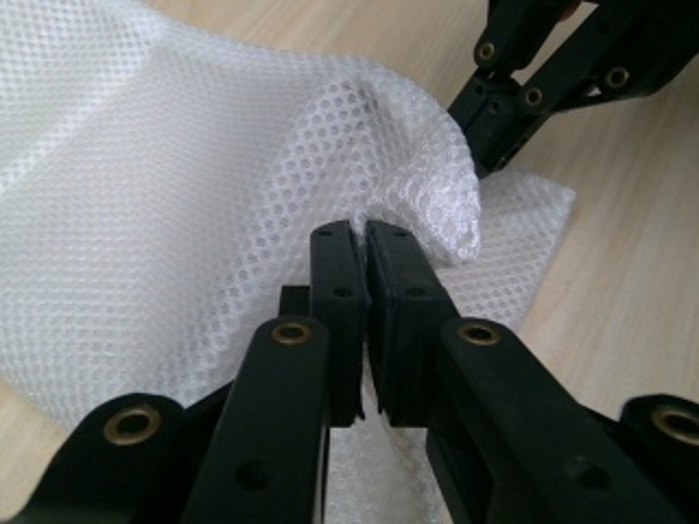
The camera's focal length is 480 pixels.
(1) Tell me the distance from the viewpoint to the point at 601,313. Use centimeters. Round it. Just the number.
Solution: 17
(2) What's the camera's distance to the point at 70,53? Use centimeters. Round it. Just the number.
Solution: 19
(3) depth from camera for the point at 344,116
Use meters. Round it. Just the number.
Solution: 0.12
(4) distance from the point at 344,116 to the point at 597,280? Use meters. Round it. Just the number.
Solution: 0.12
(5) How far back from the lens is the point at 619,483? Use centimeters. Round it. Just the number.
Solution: 5
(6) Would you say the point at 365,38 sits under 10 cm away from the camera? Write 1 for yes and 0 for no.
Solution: 0
